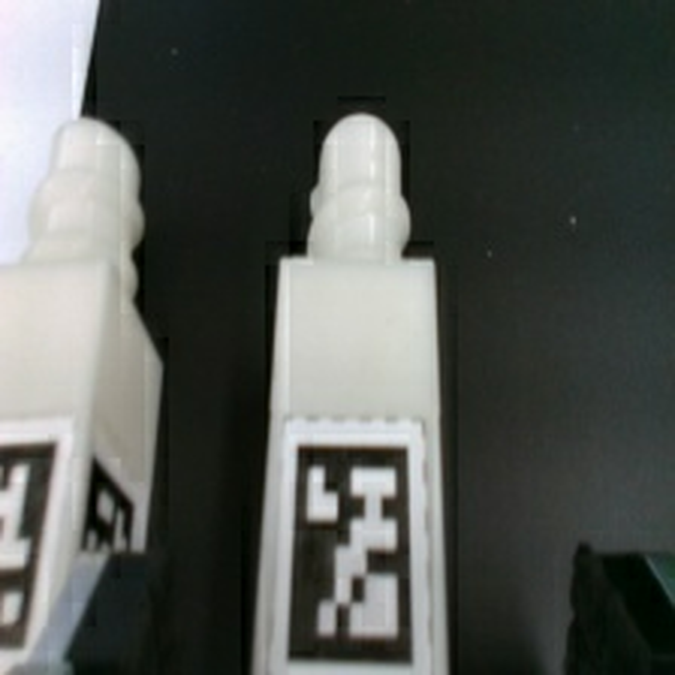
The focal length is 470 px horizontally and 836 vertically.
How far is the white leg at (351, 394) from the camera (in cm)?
8.5
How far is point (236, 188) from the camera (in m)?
0.135
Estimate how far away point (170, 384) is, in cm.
12.0
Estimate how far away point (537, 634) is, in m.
0.103
